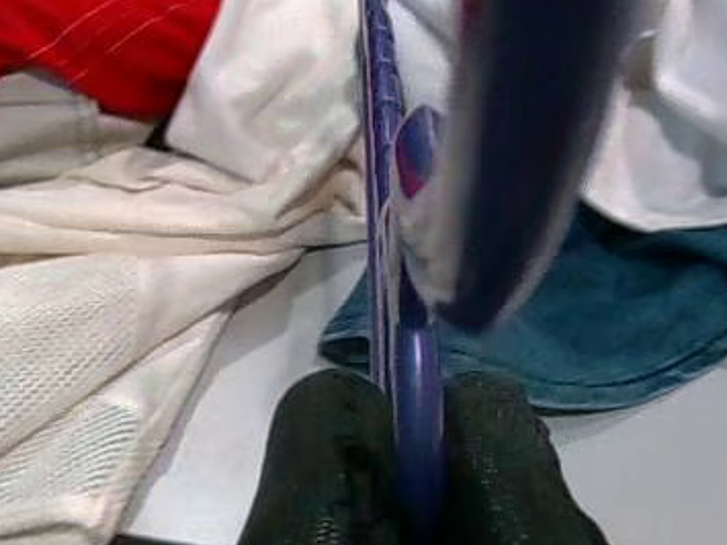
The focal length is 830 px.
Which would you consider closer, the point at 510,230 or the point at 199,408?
the point at 510,230

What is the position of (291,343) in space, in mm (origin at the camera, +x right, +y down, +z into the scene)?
(-24, 24, 275)

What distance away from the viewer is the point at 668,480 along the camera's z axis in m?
0.234

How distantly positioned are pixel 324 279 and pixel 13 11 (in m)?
0.154

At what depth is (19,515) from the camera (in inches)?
8.11

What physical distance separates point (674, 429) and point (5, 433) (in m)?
0.196

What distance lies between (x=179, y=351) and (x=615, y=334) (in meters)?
0.140

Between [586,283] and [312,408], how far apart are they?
215 millimetres

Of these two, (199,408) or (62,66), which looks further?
(62,66)

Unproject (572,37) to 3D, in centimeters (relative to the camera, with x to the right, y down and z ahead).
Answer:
(1.3, -1.4, 5.2)

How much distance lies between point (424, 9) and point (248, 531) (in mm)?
247

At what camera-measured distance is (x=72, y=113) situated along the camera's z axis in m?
0.324

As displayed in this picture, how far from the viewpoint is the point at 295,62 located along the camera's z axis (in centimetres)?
33.2

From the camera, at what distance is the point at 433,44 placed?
0.287m

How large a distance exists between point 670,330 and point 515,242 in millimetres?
219

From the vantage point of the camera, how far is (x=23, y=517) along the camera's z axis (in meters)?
0.206

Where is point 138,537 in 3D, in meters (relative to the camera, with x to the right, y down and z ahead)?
(-0.062, 0.073, 0.219)

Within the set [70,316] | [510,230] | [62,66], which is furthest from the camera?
[62,66]

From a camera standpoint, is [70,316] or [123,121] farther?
[123,121]

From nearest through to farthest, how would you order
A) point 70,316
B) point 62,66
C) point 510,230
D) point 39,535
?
point 510,230, point 39,535, point 70,316, point 62,66

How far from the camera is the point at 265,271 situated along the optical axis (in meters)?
0.291

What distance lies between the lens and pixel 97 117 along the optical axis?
0.328 metres

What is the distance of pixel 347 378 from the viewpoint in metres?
0.083
